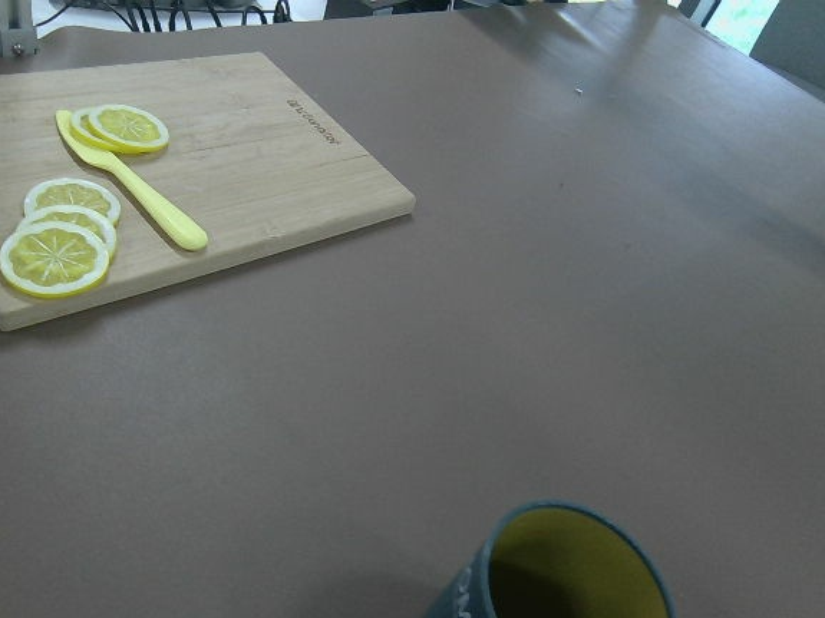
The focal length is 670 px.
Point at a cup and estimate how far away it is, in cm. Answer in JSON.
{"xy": [561, 605], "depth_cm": 27.0}
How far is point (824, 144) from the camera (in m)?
0.72
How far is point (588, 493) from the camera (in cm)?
35.7
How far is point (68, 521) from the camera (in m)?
0.29
